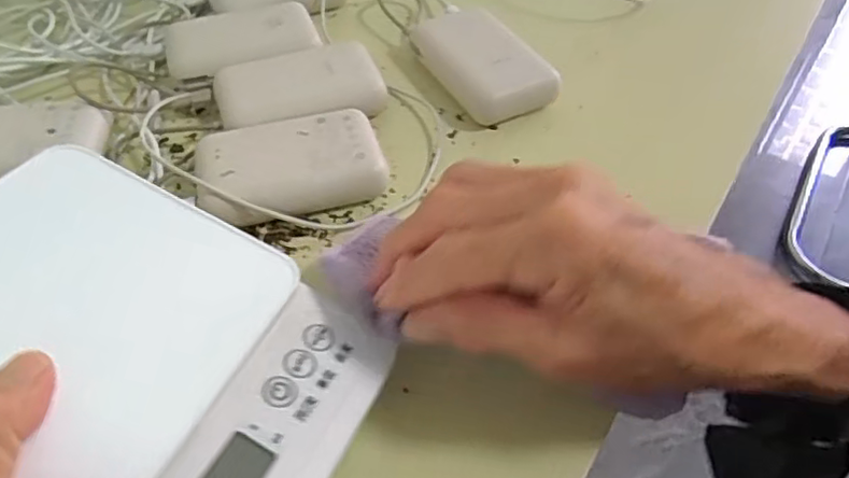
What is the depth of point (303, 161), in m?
0.353
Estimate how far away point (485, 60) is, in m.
0.417
